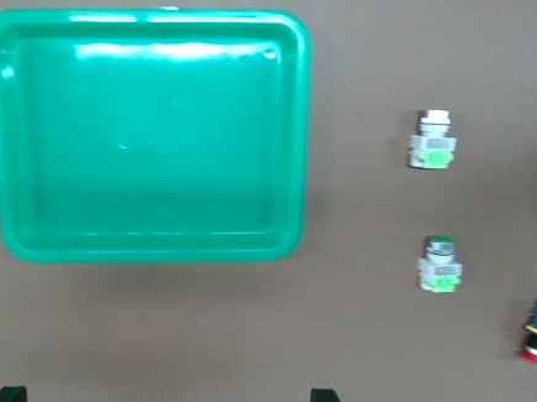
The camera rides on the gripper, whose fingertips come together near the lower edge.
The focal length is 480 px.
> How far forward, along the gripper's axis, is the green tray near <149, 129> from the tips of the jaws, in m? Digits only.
0.377
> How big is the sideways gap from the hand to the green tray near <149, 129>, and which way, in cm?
4.7 to the left
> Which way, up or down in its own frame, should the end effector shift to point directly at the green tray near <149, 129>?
up
